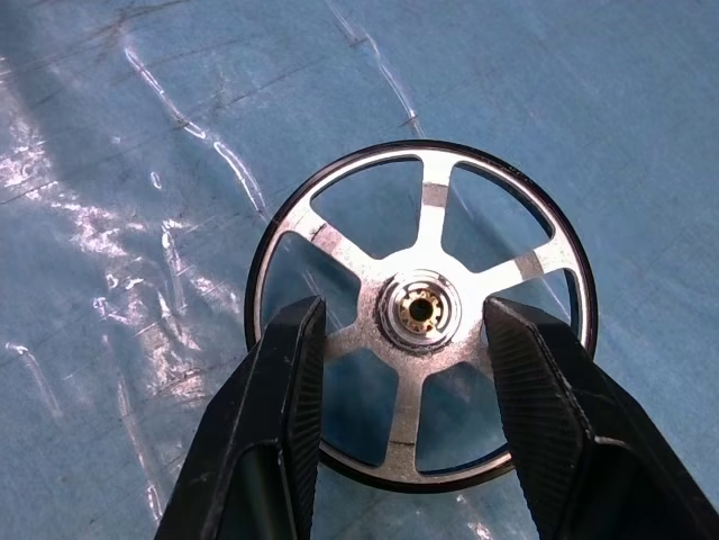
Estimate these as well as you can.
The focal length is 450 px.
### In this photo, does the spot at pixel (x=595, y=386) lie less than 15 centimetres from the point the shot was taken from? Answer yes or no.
Yes

